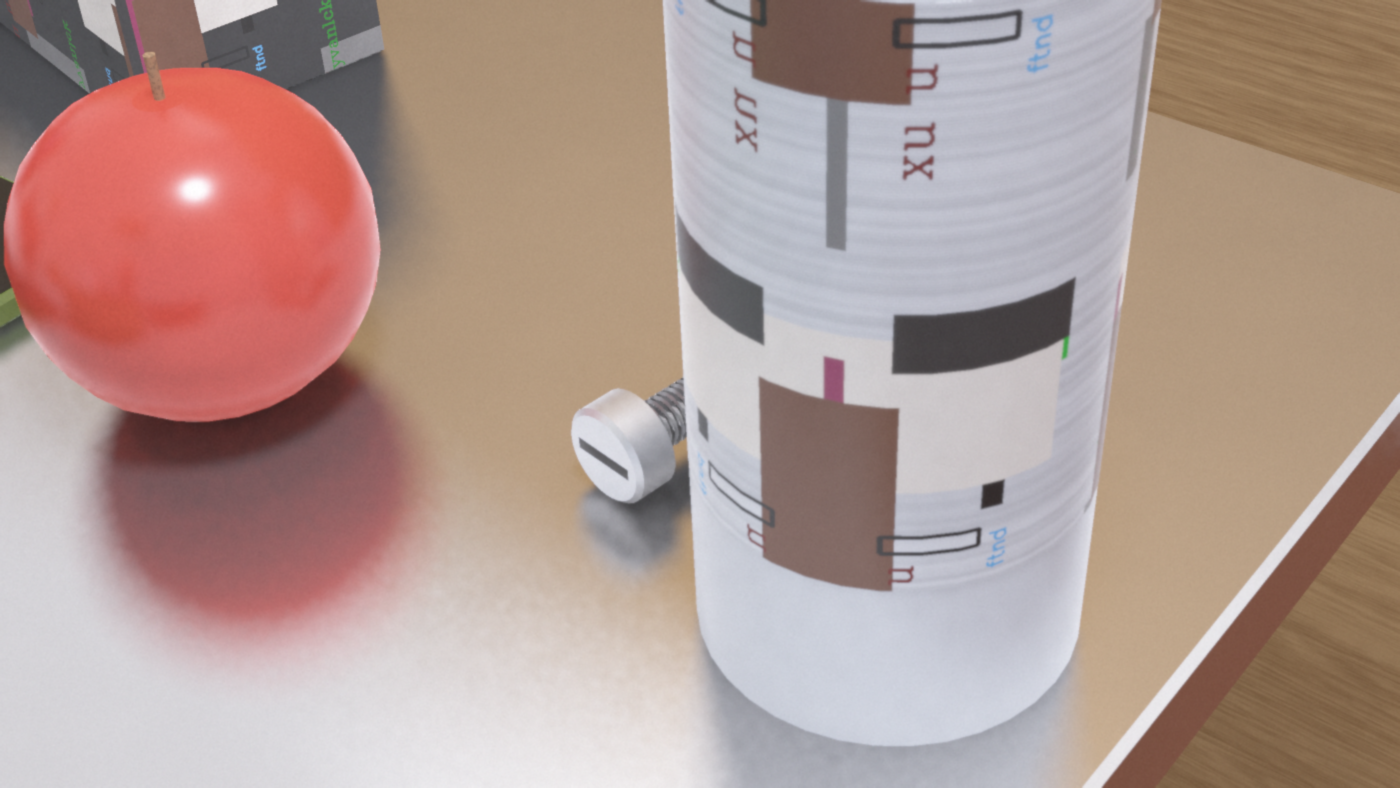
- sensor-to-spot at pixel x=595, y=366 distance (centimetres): 43.1
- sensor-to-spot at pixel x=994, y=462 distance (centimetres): 29.8
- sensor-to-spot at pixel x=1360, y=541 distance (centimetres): 64.8
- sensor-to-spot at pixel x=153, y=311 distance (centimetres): 37.4
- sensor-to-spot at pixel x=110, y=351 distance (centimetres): 38.1
